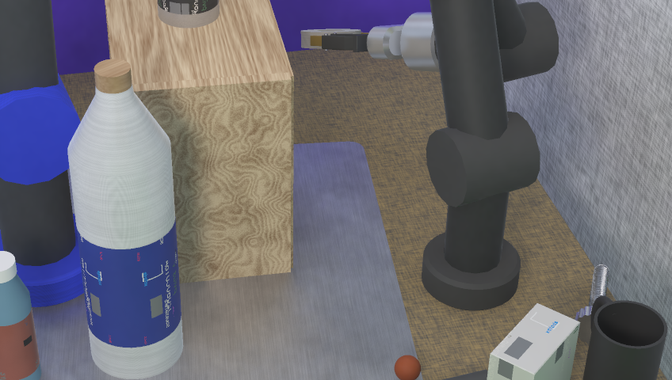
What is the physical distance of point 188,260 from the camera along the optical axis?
4.312ft

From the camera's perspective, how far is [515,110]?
1.80m

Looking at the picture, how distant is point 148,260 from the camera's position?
1139 millimetres

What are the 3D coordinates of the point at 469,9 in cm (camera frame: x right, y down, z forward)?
(12.3, -16.6, 118.9)

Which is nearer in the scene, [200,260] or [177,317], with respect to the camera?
[177,317]

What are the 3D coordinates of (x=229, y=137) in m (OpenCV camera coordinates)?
(-0.102, -0.050, 1.237)

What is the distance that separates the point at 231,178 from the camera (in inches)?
49.83

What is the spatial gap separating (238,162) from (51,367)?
0.864 ft

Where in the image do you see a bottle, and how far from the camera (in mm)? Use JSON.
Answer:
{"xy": [126, 229], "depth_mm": 1112}

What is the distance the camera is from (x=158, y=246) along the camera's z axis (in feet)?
3.74

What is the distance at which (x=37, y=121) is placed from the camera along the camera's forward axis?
118.2 cm

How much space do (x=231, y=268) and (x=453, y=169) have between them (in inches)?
10.36

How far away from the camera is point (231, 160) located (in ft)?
4.11

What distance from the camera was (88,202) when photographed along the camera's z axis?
3.619 ft

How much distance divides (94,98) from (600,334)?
19.19 inches

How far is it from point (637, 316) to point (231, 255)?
0.41 metres

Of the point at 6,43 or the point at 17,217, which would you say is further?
the point at 17,217
